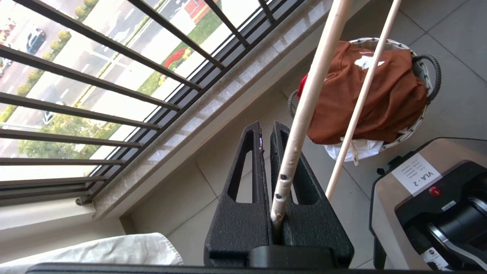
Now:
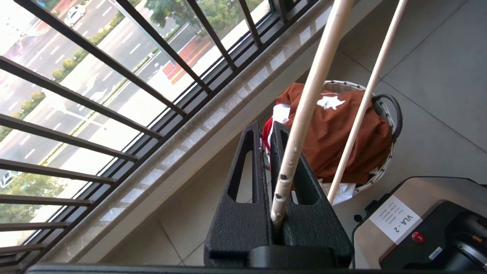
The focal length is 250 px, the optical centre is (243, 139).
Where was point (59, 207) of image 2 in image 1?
[114, 147]
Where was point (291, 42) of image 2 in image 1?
out of view
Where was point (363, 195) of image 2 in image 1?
[389, 151]
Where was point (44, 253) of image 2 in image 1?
[107, 183]
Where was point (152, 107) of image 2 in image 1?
[193, 60]
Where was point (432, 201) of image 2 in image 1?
[455, 161]
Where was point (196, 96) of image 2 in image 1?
[233, 49]
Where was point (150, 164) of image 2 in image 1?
[190, 113]
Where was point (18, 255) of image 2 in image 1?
[86, 184]
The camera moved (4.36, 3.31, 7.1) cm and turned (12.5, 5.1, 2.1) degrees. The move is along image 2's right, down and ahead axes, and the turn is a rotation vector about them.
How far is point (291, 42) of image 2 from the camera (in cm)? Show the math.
Match in image 1: out of view, so can't triangulate
Estimated depth ≈ 93.7 cm
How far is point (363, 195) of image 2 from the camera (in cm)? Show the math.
Match in image 1: (389, 151)
Lens distortion: small
Without the rotation = (389, 151) rotated by (-12.5, -5.1, -2.1) degrees = (366, 200)
Parallax in y = 200 − 195 = 5 px, too small to triangulate
Estimated depth ≈ 96.8 cm
